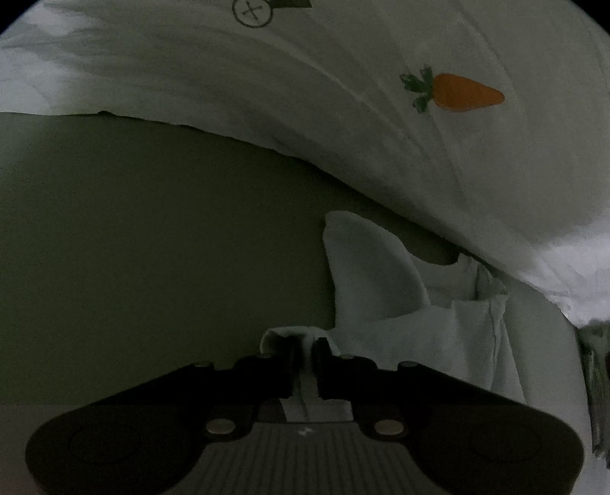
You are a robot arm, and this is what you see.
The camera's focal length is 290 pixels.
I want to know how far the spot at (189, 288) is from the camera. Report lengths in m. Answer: 0.173m
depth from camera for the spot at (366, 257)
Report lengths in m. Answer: 0.227m
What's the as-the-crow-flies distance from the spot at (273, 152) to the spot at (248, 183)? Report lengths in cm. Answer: 6.0cm
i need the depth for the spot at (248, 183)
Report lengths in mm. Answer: 239mm
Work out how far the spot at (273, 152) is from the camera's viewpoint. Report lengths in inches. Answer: 10.8in
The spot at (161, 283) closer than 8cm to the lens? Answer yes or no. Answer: No
